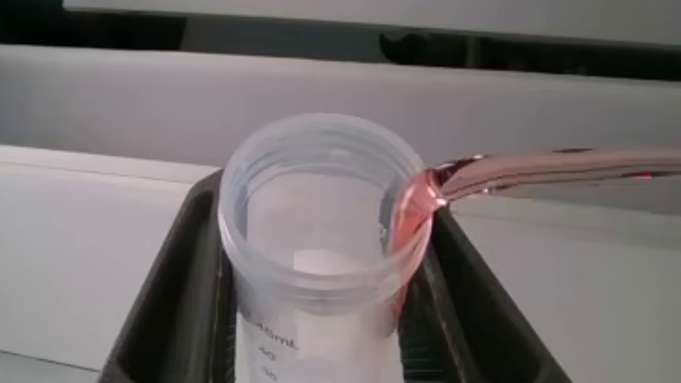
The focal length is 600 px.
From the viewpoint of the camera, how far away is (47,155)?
2.770 ft

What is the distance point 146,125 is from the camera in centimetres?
103.7

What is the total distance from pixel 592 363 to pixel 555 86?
1.339 ft

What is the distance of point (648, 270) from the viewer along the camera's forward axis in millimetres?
777

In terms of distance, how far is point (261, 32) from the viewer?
139.3cm

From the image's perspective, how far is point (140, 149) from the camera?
1.06 m

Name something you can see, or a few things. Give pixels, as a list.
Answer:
- tube (319, 315)

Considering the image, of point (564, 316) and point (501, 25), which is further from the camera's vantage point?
point (501, 25)

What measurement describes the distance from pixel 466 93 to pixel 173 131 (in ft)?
1.61

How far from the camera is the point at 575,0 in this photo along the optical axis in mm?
1385

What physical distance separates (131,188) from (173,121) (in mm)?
247

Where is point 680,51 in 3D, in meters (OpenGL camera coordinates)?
(0.697, 0.290, -1.375)

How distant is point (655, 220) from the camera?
2.585ft

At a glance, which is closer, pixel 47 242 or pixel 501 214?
pixel 501 214

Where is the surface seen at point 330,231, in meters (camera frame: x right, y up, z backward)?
(-0.002, -0.008, -0.118)

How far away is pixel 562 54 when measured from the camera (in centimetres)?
140.1

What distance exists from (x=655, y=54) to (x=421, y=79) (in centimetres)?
68.2

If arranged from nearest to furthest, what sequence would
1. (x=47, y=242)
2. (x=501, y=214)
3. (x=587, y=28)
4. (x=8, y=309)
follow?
(x=501, y=214)
(x=47, y=242)
(x=8, y=309)
(x=587, y=28)
